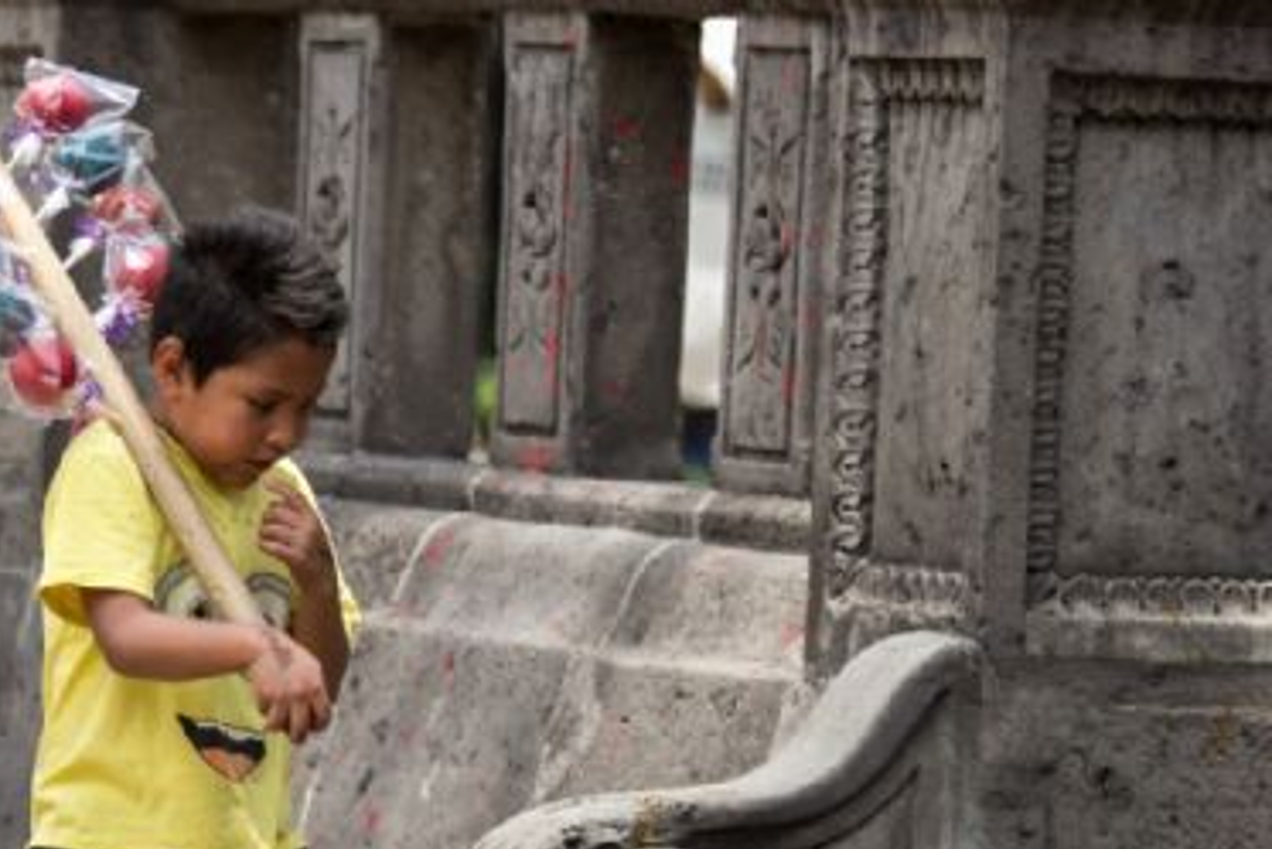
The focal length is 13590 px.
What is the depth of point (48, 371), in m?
14.925
